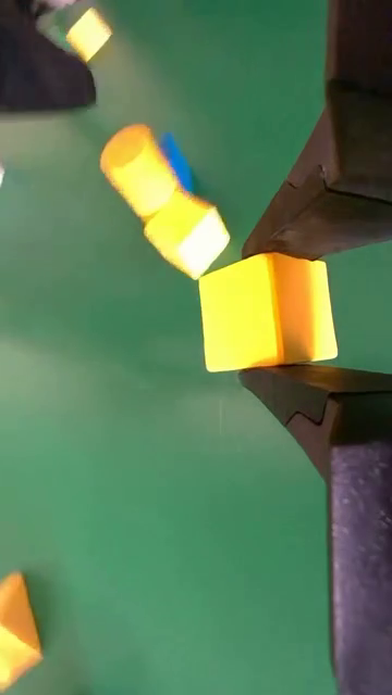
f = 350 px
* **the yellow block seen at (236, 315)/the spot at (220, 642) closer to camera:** The yellow block seen at (236, 315).
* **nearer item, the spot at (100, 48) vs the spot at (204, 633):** The spot at (204, 633).
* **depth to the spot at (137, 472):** 17.8 cm.
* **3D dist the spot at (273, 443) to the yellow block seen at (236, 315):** 8.7 cm.
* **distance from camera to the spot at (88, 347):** 21.8 cm.
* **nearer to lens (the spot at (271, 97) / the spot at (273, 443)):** The spot at (273, 443).
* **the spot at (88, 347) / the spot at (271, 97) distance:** 20.3 cm.
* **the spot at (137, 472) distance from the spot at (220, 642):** 7.8 cm.
